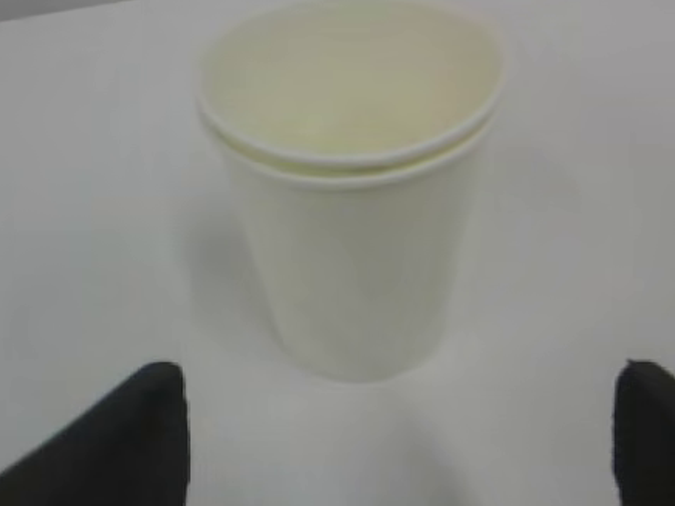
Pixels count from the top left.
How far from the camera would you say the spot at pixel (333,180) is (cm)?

15.4 centimetres

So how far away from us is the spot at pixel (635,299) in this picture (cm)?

22.8 centimetres

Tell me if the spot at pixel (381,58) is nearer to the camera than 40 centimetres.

yes

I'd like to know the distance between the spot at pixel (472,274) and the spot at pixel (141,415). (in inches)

6.2 inches

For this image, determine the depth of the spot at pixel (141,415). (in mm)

100 millimetres

